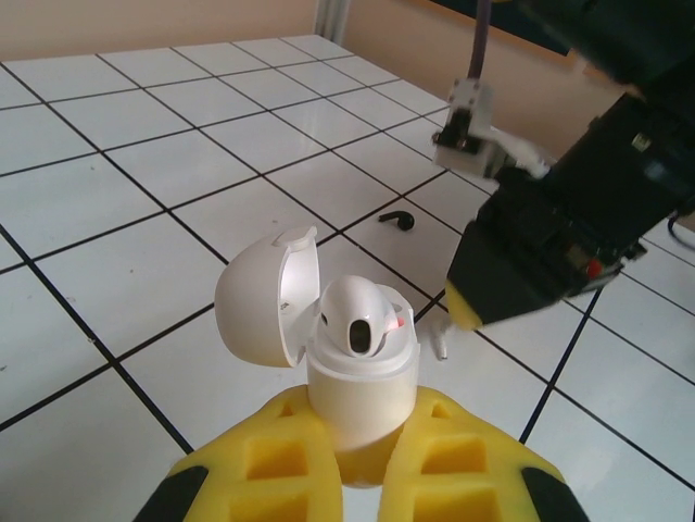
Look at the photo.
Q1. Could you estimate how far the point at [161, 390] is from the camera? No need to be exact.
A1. 0.23 m.

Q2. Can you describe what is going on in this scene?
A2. A gripper at the bottom of the view is holding an open white earbud case with an earbud in it, above a white tiled surface with dark grout lines. Another robot arm reaches in from the right. A dark earbud lies on the tiles further back.

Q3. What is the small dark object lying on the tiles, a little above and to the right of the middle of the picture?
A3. It is a black earbud.

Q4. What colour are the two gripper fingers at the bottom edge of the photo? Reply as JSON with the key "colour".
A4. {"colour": "yellow"}

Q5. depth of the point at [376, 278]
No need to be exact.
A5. 0.34 m.

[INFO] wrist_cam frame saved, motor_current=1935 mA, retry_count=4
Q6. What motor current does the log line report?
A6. The log line reports a motor current of 1935 mA.

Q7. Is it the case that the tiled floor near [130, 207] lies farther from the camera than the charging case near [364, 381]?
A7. Yes.

